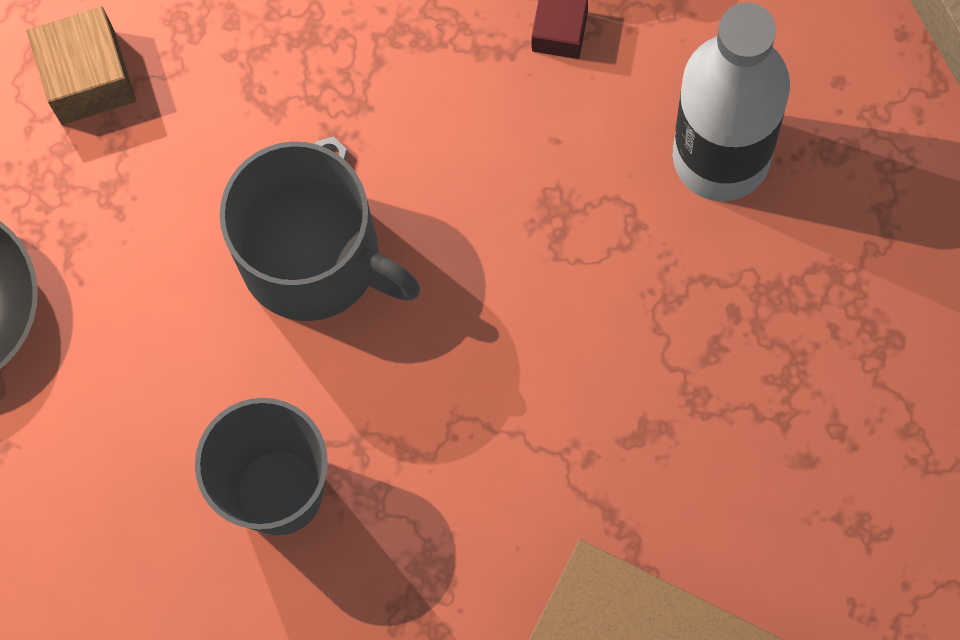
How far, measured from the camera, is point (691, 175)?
1.62m

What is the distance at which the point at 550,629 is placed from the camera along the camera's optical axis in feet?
5.09

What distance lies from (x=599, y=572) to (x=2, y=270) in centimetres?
40.6

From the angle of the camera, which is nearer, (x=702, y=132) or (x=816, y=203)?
(x=702, y=132)

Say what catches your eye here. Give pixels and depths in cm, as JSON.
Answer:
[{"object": "mug", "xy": [305, 233], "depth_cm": 164.4}, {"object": "block", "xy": [559, 27], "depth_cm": 164.2}]

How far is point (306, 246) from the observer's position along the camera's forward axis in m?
1.64

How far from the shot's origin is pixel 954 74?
165.5 cm

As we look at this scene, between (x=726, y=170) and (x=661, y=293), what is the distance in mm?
96

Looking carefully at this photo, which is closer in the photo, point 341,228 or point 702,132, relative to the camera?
point 702,132

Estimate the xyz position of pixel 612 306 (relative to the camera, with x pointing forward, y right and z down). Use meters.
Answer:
(1.633, 0.080, -0.008)

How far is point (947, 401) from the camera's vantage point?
161.4cm

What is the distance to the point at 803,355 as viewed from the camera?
162.3 cm

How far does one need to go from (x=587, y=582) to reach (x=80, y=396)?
12.89 inches

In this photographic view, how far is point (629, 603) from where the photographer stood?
5.092ft

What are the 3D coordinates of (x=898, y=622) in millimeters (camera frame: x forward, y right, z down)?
(1586, 244, 177)

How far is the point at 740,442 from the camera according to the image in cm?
161.2

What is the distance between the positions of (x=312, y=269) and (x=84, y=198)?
0.15 m
